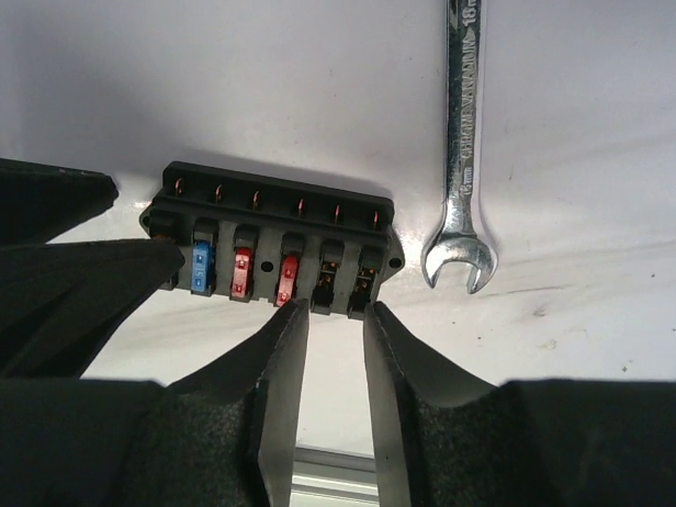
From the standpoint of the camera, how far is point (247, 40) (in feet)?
0.505

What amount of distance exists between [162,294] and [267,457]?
6.33 inches

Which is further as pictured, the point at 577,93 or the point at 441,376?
the point at 577,93

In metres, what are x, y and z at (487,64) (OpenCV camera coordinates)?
(0.054, -0.068, 0.154)

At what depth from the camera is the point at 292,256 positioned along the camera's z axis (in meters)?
0.163

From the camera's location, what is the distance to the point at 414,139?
6.72 inches

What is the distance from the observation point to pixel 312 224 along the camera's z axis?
0.166 meters

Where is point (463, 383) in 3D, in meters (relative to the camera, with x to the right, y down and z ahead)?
(0.022, 0.023, 0.076)

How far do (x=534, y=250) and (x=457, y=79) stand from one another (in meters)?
0.086

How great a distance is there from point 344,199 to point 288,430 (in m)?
0.100

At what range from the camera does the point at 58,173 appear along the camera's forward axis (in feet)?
0.504

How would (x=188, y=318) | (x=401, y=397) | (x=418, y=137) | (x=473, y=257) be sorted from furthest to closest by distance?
1. (x=188, y=318)
2. (x=473, y=257)
3. (x=418, y=137)
4. (x=401, y=397)

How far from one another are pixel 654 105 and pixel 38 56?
0.756 ft

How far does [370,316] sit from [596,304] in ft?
0.479

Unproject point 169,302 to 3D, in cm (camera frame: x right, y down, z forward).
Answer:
(-8.3, 2.4, 21.4)

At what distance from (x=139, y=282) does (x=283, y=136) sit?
77 mm

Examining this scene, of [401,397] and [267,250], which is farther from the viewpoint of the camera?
[267,250]

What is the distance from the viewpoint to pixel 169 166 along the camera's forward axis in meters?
0.170

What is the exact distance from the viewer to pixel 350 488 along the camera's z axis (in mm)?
294

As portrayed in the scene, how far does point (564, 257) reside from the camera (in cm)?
19.6

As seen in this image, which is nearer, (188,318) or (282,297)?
(282,297)

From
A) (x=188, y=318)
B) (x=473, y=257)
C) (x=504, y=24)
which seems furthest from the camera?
(x=188, y=318)

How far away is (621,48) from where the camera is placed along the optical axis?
0.152m
